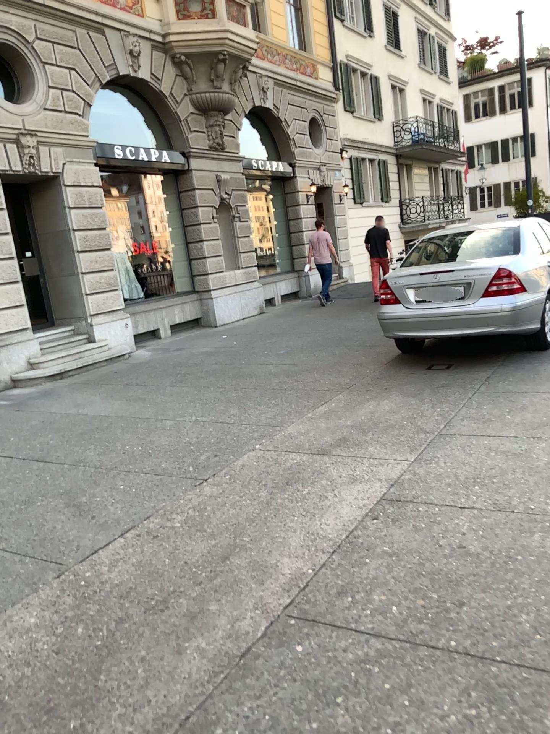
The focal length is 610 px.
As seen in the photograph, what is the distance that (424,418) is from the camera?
4719mm

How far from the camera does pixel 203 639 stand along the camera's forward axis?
238cm

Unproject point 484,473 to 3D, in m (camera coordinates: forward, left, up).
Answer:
(3.53, -1.21, -0.63)

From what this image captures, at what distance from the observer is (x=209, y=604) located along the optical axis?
2609 millimetres

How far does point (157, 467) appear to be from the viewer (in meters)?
4.41

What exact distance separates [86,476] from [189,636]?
7.38 ft

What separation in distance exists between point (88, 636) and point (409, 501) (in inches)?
68.5

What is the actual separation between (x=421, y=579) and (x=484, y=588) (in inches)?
10.1

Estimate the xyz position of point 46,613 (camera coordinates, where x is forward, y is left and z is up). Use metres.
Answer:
(2.73, 1.03, -1.11)

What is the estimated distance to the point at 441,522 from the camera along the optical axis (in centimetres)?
302

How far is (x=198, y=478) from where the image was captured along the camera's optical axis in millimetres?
4109

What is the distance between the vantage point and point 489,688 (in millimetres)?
1925

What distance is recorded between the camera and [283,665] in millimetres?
2170

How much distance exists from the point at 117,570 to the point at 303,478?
1.34 meters

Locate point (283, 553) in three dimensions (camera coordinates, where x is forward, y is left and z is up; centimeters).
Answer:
(296, -4, -92)

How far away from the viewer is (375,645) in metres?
2.20
